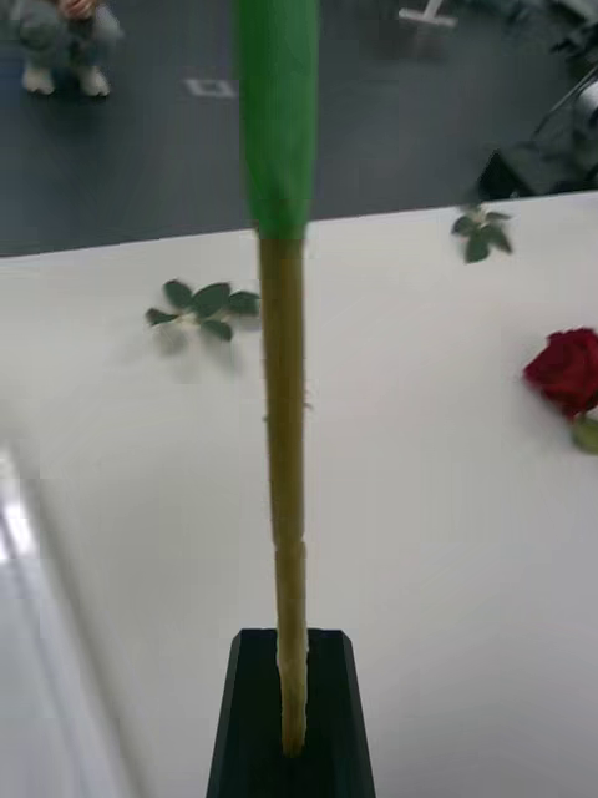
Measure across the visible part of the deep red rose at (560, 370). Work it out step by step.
Actual span ≈ 8.7 cm
Edges: (560, 332), (560, 412)
Span in the image = 412 − 332 = 80 px
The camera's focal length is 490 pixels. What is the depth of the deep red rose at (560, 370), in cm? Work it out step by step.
Depth = focal length × actual span ÷ span in the image = 490 × 8.7 ÷ 80 = 53.3 cm
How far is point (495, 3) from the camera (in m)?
4.949
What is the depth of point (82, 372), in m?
0.402
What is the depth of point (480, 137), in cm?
288.7
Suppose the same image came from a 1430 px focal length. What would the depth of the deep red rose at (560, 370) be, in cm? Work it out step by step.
Depth = focal length × actual span ÷ span in the image = 1430 × 8.7 ÷ 80 = 155.5 cm
